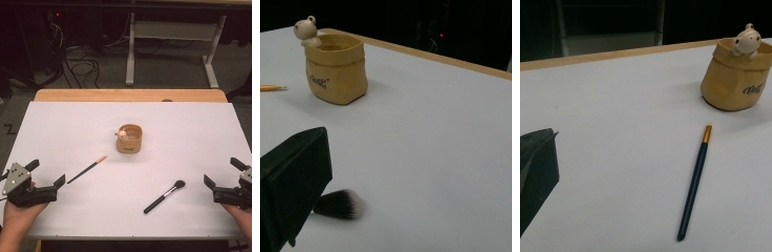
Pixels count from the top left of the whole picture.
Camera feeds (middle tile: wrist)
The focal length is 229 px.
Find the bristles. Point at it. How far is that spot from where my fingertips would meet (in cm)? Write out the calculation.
Where the fingertips would meet: at (439, 139), depth ≈ 11.2 cm
Bristles: at (340, 204), depth ≈ 17.3 cm
Forward = object depth - fingertip depth = 17.3 - 11.2 = 6.1 cm
Right of the fingertips ≈ -7.0 cm
Down from the fingertips ≈ 5.3 cm
Total distance = √(forward² + right² + down²) = √(6.1² + (-7.0)² + 5.3²) = 10.7 cm
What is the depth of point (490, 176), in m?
0.22
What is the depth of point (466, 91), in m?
0.37
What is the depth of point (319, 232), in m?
0.17
